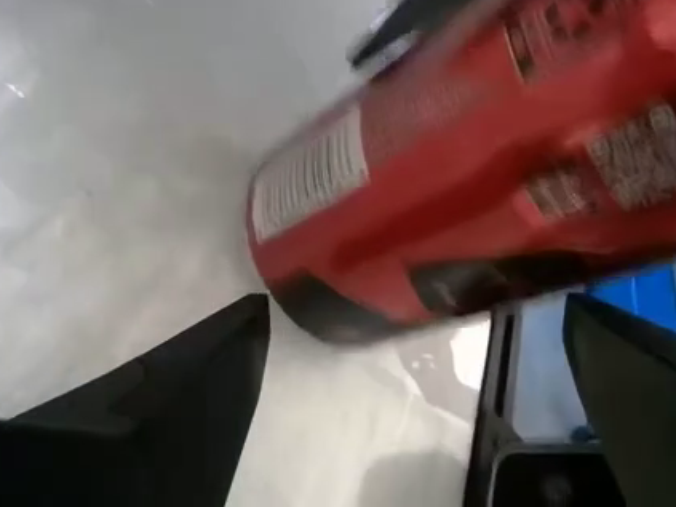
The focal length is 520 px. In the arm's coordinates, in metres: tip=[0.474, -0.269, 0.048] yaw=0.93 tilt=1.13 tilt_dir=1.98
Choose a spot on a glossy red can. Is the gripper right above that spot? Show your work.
Glossy red can: pixel (536, 139)
Where the gripper would land: (276, 359)
Gap right in the image ≈ -0.013 m (as if seen from straight overhead; perspective puts the point's pixel right of the landing spot)
Gap up in the image ≈ 0.018 m
Image right, in the arm's axes = (cos(yaw), sin(yaw)) = (cos(0.93), sin(0.93)) = (0.598, 0.802)
Image up, in the arm's axes = (-sin(yaw), cos(yaw)) = (-0.802, 0.598)
Move = gap right * image right + gap up * image up = -0.013 * (0.598, 0.802) + 0.018 * (-0.802, 0.598) = (-0.022, 0.000) m
Goal = tip + move = (0.474, -0.269) + (-0.022, 0.000) = (0.452, -0.269) m
Length of the move = sqrt((-0.022)^2 + 0.000^2) = 0.022 m
Lined up (within 0.02 m)? 0.022 >= 0.02, so no
